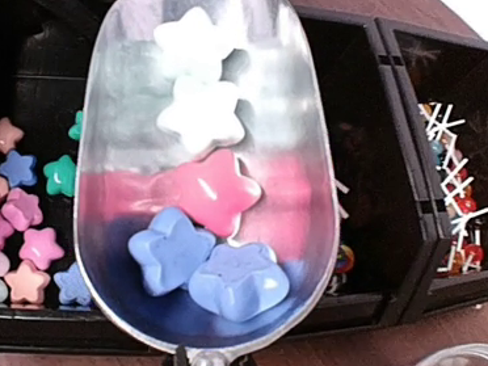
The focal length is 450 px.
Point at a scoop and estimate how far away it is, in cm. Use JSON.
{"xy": [133, 160], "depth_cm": 10.8}
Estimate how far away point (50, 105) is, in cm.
26.0
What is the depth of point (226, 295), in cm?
9.0
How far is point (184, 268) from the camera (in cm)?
9.7
